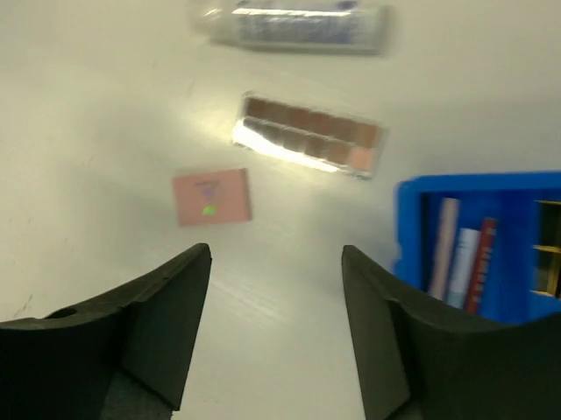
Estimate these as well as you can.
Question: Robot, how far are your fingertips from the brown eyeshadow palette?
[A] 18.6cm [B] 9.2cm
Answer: A

